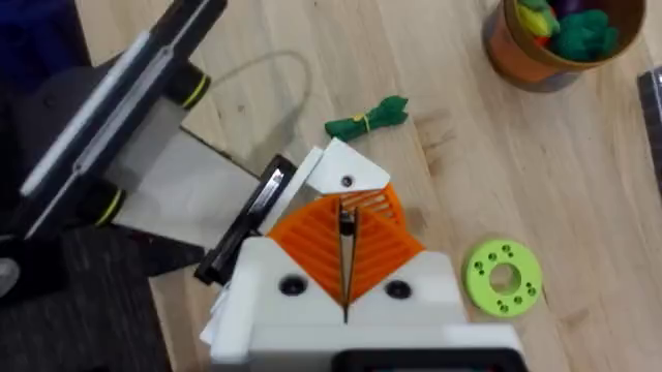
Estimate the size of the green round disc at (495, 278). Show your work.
Actual span ≈ 9.0 cm
Opposite edges: (464, 278), (541, 278)
Span in the image = 541 − 464 = 77 px
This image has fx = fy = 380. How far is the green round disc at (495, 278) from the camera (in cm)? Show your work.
Depth = focal length × actual span / span in the image = 380 × 9.0 / 77 = 44.4 cm
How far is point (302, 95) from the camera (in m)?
0.47
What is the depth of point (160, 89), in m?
0.16
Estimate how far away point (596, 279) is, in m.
0.47
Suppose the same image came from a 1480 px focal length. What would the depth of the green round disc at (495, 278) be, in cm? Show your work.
Depth = focal length × actual span / span in the image = 1480 × 9.0 / 77 = 173.0 cm
